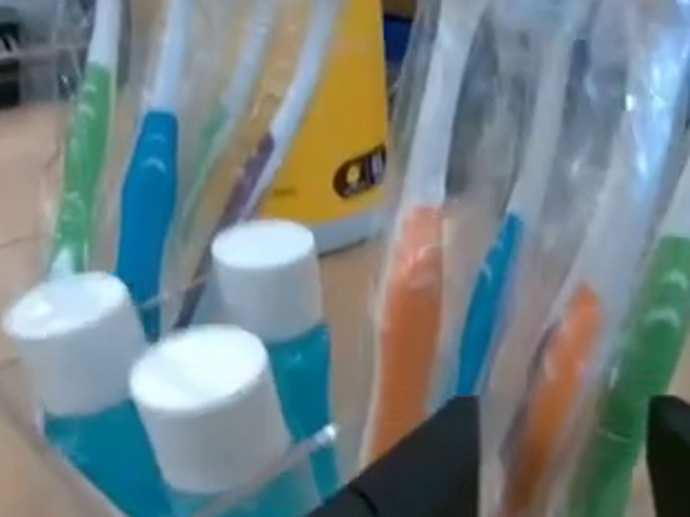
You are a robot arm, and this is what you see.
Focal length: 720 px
Question: Quick one: depth of point x=125, y=3 (inches)? A rough figure will do.
Answer: Roughly 8 inches.

Question: Estimate, in the real 3D scene, the distance from point x=249, y=16 to point x=353, y=509. Measure in inches. A rough figure will do.
Answer: Roughly 7 inches.

Question: Is it more than 20 inches from the camera to point x=180, y=80?
Answer: No.

Question: From the camera's point of view, how much farther is point x=249, y=16 than point x=353, y=509 (inches)? A rough figure will do.
Answer: Roughly 6 inches.

Question: distance from camera to point x=604, y=287 (inches)? A rough figure will do.
Answer: Roughly 5 inches.

Question: Does point x=169, y=462 fall at a range of less than 3 inches from the camera?
Answer: No.

Question: what's the real distance point x=180, y=80 to point x=169, y=462
Measure in inches. A rough figure will do.
Answer: Roughly 4 inches.

Question: Find the distance between point x=604, y=287 and point x=222, y=442. Measure in inches. A rough figure will do.
Answer: Roughly 3 inches.

